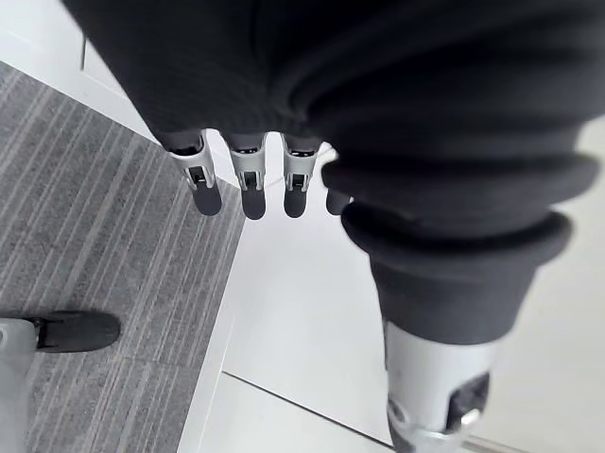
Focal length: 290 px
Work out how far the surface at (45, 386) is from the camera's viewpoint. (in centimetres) 45 centimetres
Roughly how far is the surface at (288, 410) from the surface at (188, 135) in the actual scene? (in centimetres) 41 centimetres
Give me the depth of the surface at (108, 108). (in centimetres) 53 centimetres
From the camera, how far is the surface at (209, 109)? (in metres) 0.07 metres
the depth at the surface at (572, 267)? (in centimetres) 21 centimetres
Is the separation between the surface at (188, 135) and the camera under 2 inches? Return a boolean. false
